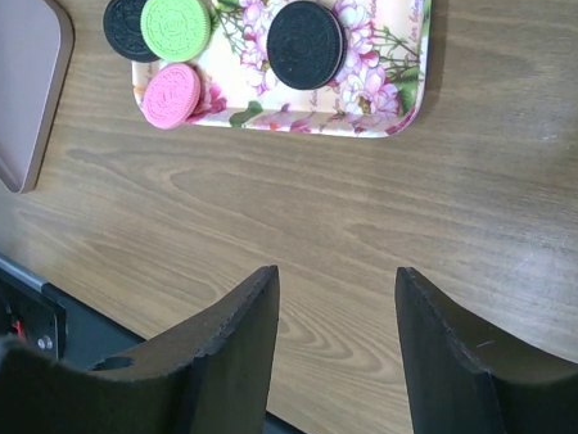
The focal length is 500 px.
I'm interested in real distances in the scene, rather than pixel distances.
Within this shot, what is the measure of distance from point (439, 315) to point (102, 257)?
1.301ft

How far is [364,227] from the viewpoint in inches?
10.96

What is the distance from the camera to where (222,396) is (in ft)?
0.272

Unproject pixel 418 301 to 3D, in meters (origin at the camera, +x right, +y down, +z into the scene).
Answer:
(0.029, 0.019, 0.110)

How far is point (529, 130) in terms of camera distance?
0.215 m

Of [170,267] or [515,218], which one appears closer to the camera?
[515,218]

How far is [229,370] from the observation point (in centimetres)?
8.7

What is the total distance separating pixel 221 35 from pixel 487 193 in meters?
0.187

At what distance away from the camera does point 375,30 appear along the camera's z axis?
249 mm

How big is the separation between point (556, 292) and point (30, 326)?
49.4cm

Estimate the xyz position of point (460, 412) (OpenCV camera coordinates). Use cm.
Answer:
(2.4, 2.8, 7.0)

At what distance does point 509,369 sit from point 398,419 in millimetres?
243

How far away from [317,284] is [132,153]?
18.5 centimetres

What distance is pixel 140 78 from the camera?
1.147ft

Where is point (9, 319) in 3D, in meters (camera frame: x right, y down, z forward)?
(-0.279, 0.102, 0.533)

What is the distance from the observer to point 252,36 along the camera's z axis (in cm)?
29.7

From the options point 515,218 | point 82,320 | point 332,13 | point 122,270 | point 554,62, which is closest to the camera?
point 554,62

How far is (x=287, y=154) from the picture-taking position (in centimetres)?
30.2

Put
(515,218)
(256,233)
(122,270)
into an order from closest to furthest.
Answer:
(515,218) → (256,233) → (122,270)

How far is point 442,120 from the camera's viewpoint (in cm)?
23.9

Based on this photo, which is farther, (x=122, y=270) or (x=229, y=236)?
(x=122, y=270)

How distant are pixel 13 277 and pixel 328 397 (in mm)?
382

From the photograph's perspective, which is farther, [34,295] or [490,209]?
[34,295]
